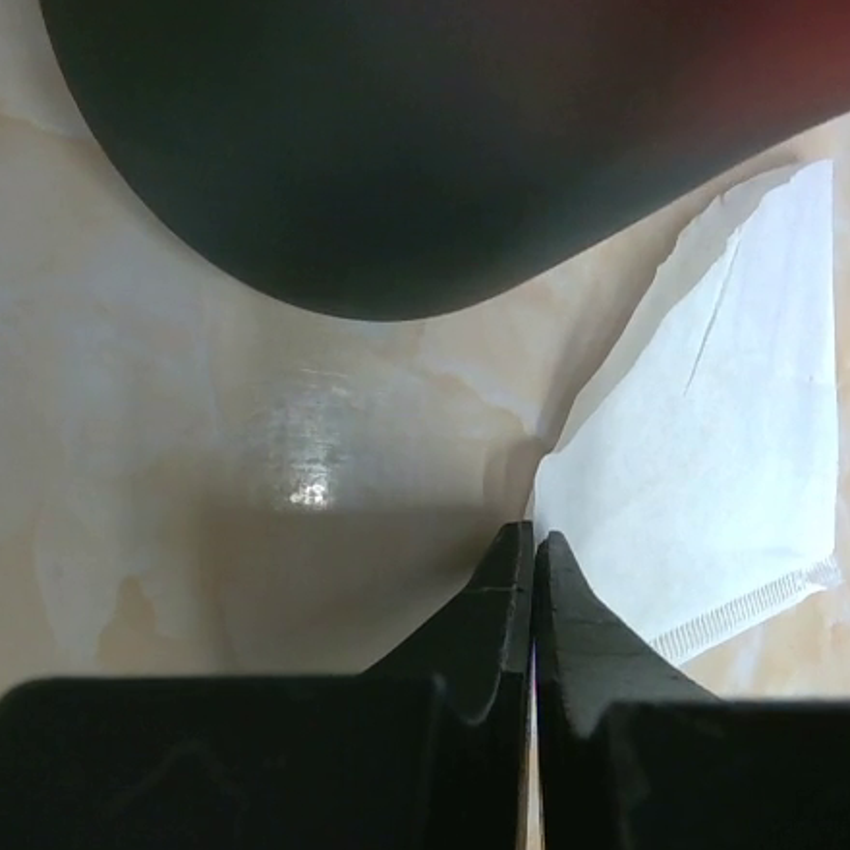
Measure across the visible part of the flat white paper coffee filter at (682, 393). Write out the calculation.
Physical size ≈ 10.3 cm
Endpoints: (681, 232), (686, 661)
Size in pixels = √((686 − 681)² + (661 − 232)²) = 429 px
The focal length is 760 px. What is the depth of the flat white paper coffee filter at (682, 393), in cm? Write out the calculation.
Distance from the camera = focal length × physical size / size in pixels = 760 × 10.3 / 429 = 18.2 cm
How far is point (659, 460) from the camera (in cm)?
17.4
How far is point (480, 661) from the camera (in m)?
0.082
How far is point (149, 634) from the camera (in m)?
0.114
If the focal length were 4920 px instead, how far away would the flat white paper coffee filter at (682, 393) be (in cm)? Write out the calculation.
Distance from the camera = focal length × physical size / size in pixels = 4920 × 10.3 / 429 = 118.1 cm
